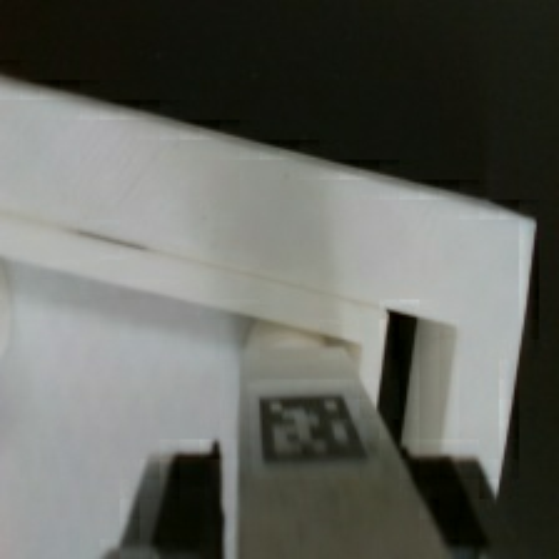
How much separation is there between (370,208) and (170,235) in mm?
57

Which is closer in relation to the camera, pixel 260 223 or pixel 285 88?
pixel 260 223

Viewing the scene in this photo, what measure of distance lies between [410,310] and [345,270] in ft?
0.07

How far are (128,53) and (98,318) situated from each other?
0.173 ft

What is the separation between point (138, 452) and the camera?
0.15 metres

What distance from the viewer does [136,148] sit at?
0.11 m

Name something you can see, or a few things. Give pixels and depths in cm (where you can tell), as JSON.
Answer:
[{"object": "white panel", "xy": [200, 250], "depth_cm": 11.2}, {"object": "tagged leg", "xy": [305, 430]}]

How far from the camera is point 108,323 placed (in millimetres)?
141

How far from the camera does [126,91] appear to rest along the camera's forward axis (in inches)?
5.23

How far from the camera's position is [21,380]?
0.468 feet

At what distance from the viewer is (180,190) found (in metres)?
0.11

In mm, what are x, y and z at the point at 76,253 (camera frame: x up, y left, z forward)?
(3, 59, 112)

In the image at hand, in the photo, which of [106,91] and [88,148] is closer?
[88,148]

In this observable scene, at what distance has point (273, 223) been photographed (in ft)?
0.37

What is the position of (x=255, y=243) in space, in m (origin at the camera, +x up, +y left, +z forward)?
(0.005, 0.008, 0.112)

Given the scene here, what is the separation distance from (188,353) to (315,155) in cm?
6.1

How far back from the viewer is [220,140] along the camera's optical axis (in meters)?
0.11
